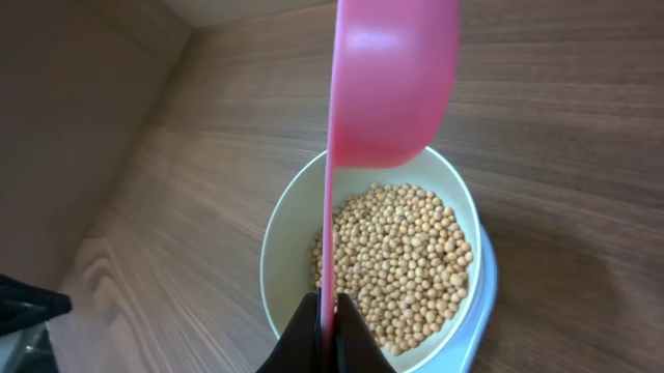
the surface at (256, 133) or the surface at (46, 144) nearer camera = The surface at (256, 133)
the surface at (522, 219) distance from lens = 26 cm
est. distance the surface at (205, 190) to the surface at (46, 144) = 45 cm
